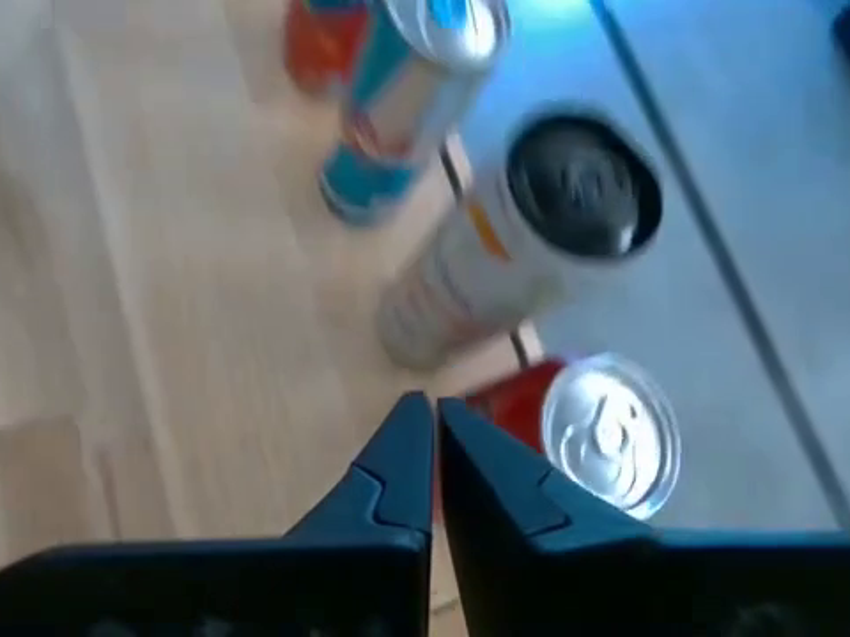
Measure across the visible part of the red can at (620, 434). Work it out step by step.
Real span: about 6.1 cm
Opposite edges: (528, 368), (678, 475)
Span in pixels = sqrt((678 - 528)^2 + (475 - 368)^2) = 184 px
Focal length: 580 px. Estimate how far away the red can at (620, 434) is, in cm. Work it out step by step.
Depth = focal length * real span / span in pixels = 580 * 6.1 / 184 = 19.2 cm
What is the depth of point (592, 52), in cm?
174.3
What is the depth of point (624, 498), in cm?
18.5
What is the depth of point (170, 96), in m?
0.317
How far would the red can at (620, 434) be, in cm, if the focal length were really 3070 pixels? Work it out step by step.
Depth = focal length * real span / span in pixels = 3070 * 6.1 / 184 = 101.8 cm
